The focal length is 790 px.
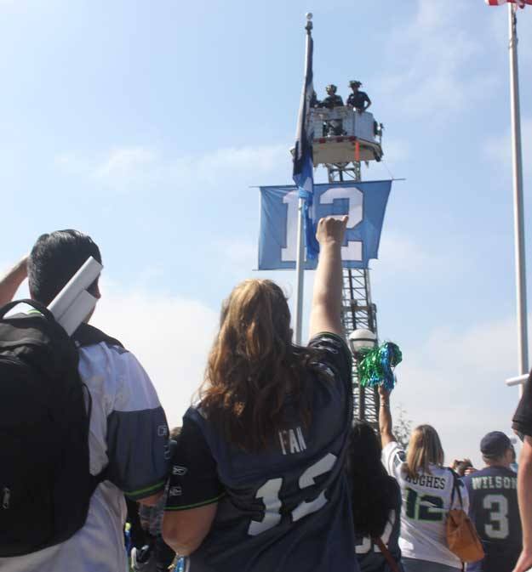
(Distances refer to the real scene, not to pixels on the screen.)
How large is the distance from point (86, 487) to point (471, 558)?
13.5ft

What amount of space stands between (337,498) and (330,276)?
830 mm

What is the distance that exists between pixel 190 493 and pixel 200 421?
226mm

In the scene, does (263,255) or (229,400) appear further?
(263,255)

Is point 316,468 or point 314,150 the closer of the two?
point 316,468

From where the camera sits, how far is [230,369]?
2.56m

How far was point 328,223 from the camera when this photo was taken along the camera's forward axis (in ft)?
10.6

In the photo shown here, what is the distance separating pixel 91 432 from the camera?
2.35 m

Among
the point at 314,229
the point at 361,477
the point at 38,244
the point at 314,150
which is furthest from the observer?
the point at 314,150

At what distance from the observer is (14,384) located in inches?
86.0

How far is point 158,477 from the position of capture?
2.45m

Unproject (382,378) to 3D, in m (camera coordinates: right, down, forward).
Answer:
(0.90, 0.72, 6.12)

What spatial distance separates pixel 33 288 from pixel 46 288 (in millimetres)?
57

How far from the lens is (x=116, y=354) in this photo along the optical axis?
2486 mm

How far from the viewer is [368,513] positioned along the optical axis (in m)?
4.20

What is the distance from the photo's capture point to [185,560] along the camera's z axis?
2.67 meters

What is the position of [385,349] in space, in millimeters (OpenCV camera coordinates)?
(946, 507, 6270)

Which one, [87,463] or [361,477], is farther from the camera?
[361,477]

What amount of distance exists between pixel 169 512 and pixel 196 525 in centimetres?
9

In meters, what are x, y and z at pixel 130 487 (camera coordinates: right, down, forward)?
(-0.41, 0.62, 2.41)

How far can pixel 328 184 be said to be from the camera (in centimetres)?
1059

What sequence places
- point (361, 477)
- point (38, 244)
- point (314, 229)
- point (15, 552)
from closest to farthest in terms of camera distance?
point (15, 552)
point (38, 244)
point (361, 477)
point (314, 229)

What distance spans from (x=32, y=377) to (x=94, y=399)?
0.23 meters
